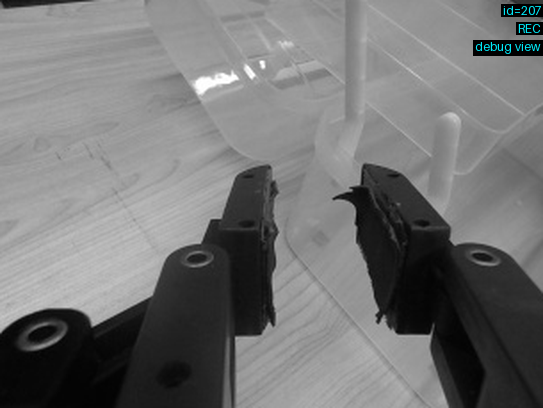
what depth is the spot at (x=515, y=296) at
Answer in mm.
61 mm
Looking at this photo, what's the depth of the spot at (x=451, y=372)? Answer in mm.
69 mm
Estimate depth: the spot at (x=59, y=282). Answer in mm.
230 mm
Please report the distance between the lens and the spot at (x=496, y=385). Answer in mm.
53 mm
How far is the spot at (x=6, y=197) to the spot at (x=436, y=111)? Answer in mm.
265 mm
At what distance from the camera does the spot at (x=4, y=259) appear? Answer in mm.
232 mm
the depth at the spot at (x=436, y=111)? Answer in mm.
169 mm
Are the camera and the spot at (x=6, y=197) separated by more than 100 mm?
yes
